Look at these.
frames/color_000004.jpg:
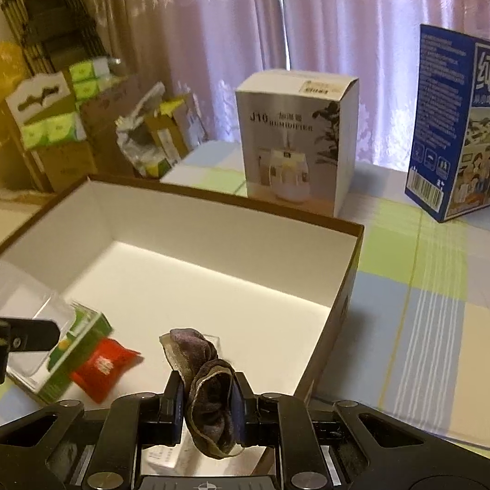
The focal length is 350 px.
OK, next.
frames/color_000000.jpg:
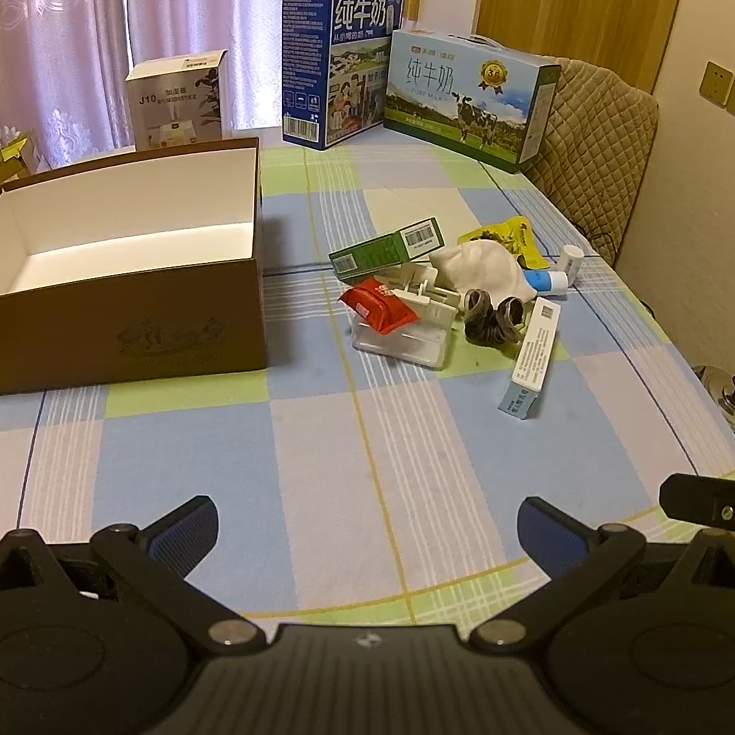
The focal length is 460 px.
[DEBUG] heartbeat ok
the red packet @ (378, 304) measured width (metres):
0.03
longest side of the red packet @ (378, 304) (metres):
0.05
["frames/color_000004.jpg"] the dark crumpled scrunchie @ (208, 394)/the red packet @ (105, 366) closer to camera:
dark crumpled scrunchie
